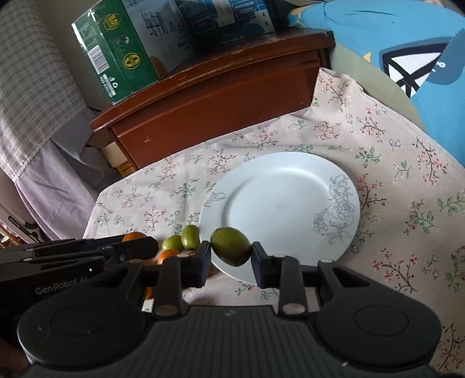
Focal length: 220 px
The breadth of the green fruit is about 1 inch.
